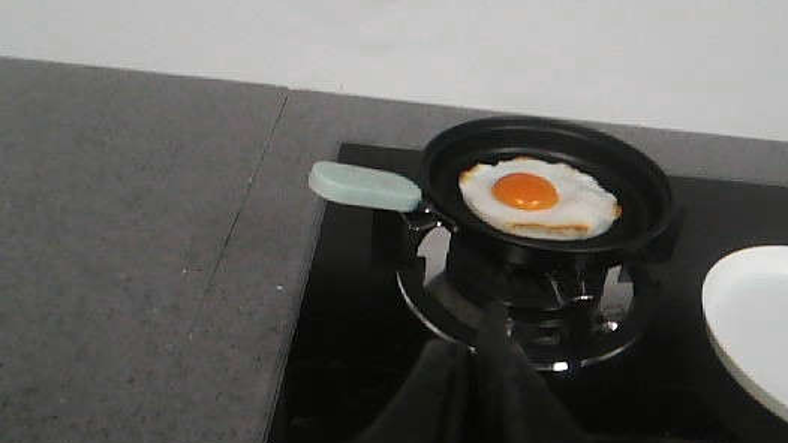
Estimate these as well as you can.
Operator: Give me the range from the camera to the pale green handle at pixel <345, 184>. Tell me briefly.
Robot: Looking through the camera, the pale green handle at pixel <345, 184> is about 380 mm away.
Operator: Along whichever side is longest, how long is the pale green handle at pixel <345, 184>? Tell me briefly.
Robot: The physical length of the pale green handle at pixel <345, 184> comes to roughly 62 mm.
